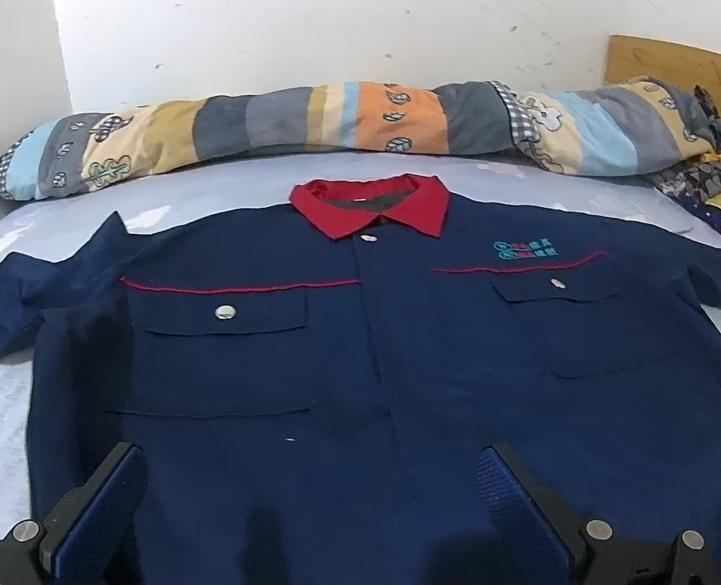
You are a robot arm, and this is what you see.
Depth estimate for the point at column 419, row 73, please. (in meters) A rough figure will do.
Answer:
Approximately 1.10 m.
Depth estimate for the point at column 234, row 112, please. (in meters) A rough figure will do.
Answer:
Approximately 0.66 m.
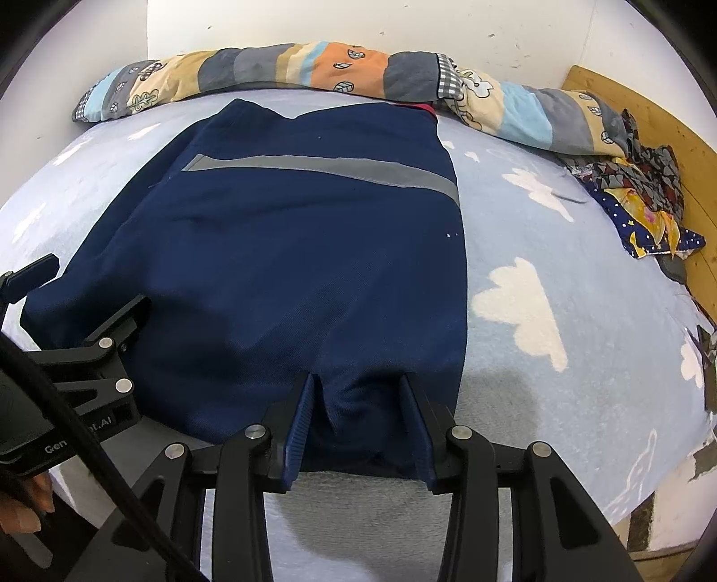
Depth estimate for the point at column 234, row 387, please. (in meters) A rough figure will do.
Answer:
Approximately 0.12 m.
Depth estimate for the point at column 450, row 329, please. (in meters) A rough figure will do.
Answer:
Approximately 0.13 m.
